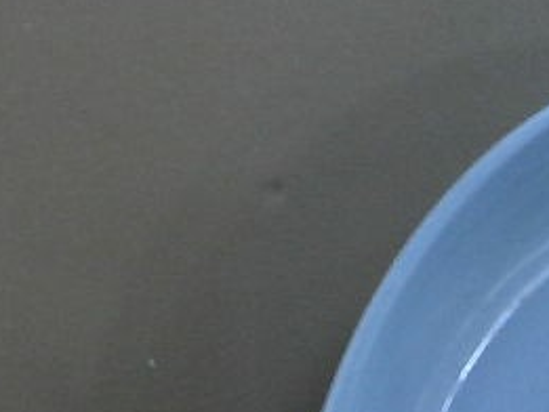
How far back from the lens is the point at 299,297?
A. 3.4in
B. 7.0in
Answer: B.
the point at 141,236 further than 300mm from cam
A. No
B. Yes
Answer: A.
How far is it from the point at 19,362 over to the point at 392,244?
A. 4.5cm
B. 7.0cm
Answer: B.
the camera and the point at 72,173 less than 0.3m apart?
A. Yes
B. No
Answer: A.
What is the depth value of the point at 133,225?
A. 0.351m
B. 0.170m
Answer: B.
